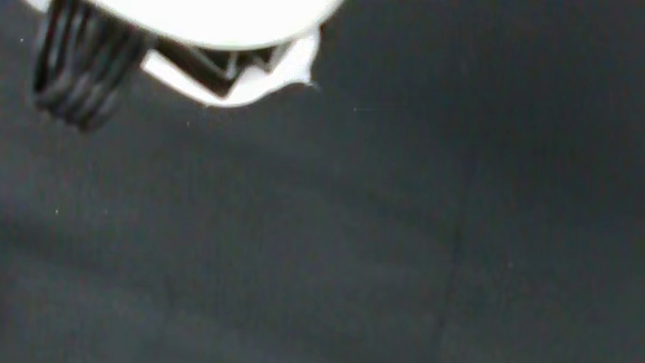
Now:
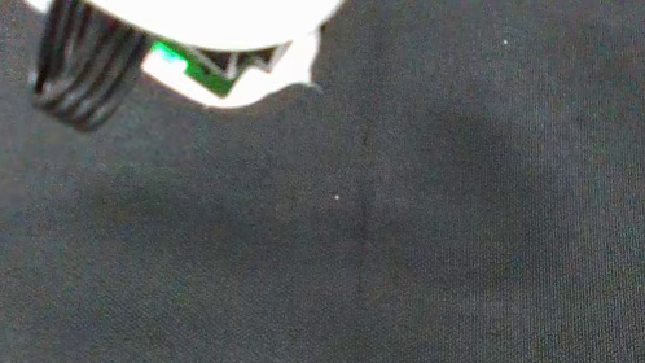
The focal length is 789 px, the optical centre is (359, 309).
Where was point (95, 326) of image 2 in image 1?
[322, 338]
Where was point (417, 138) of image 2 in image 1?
[470, 291]
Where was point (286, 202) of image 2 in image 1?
[410, 304]
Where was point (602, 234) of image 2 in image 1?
[541, 360]
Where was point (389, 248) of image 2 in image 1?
[451, 339]
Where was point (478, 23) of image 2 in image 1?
[505, 243]
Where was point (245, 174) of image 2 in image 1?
[394, 285]
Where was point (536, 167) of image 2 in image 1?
[519, 321]
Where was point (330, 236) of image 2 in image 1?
[427, 326]
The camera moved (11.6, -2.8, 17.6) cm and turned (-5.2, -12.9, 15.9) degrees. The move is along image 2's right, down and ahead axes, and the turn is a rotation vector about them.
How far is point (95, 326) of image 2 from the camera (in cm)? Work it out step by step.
Match in image 1: (322, 338)
Lens distortion: small
Corrected for the turn = (322, 338) rotated by (5.2, 12.9, -15.9) degrees = (499, 251)
Parallax in x = 499 - 95 = 404 px
Pixels from centre = 499 - 359 = 140 px
Depth = (focal length * move right - pixels from centre * move ahead) / parallax = (789 * 11.6 - 140 * 17.6) / 404 = (9152.4 - 2464) / 404 = 6688.4 / 404 = 16.6 cm
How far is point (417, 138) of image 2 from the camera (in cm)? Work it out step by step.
Match in image 1: (470, 291)
Lens distortion: small
Corrected for the turn = (470, 291) rotated by (5.2, 12.9, -15.9) degrees = (639, 159)
Parallax in x = 639 - 417 = 222 px
Pixels from centre = 639 - 359 = 280 px
Depth = (focal length * move right - pixels from centre * move ahead) / parallax = (789 * 11.6 - 280 * 17.6) / 222 = (9152.4 - 4928) / 222 = 4224.4 / 222 = 19.0 cm
